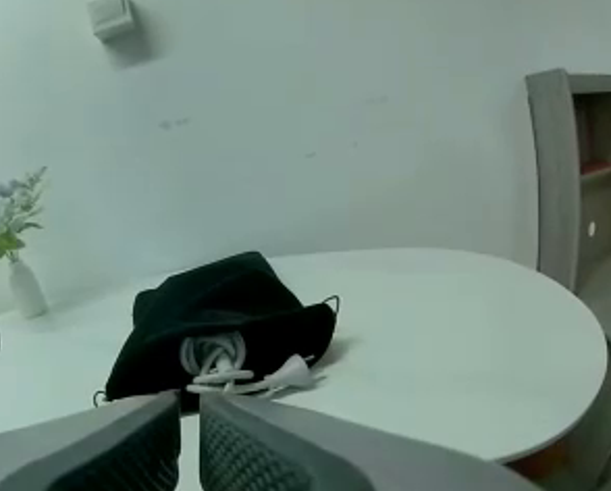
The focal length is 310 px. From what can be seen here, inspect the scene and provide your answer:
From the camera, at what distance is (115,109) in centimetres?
53.7

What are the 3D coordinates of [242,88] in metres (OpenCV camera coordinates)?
(-0.116, -0.328, 0.608)

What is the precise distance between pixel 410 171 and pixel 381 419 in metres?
0.629

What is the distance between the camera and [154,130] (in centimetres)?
57.4

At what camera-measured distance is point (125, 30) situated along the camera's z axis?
0.489 m

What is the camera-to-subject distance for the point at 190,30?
546 mm

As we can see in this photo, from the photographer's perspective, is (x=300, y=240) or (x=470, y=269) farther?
(x=300, y=240)

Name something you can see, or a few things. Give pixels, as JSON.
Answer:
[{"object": "loose white cord", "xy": [225, 369]}]

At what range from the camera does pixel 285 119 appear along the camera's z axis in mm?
650

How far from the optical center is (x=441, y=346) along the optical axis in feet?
1.057

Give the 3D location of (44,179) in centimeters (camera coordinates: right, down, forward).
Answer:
(-49.9, -13.1, 46.2)

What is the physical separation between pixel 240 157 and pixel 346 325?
1.385ft

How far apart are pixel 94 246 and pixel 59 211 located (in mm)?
118

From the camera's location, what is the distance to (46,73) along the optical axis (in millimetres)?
465

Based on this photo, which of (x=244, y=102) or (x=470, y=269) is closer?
(x=470, y=269)

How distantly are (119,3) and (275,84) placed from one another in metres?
0.370

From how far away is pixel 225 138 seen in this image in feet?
2.044
